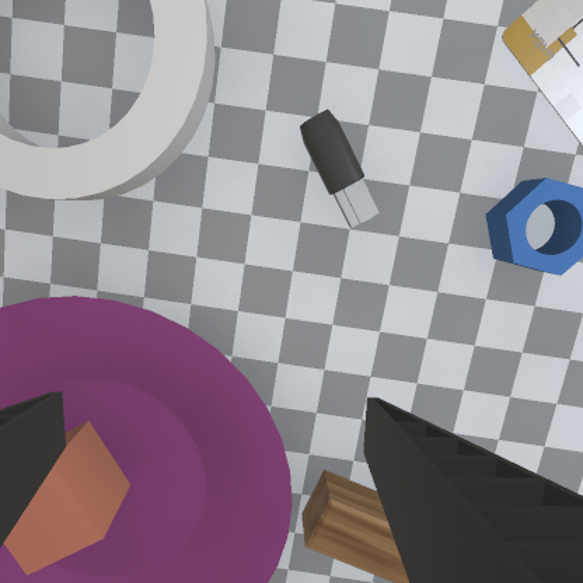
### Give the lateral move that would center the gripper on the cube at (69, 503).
Left: 0.060 metres.

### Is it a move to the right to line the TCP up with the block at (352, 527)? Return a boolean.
True

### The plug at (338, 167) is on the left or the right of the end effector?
Right.

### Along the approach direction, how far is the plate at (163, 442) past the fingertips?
0.080 metres.

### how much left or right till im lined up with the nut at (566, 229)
Right: 0.131 metres.

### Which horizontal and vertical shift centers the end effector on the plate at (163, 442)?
Left: 0.031 metres; down: 0.047 metres.

